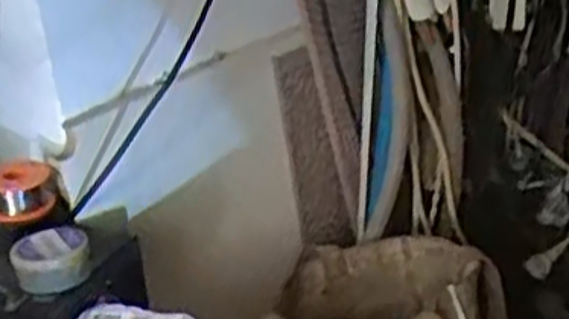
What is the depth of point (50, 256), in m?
0.67
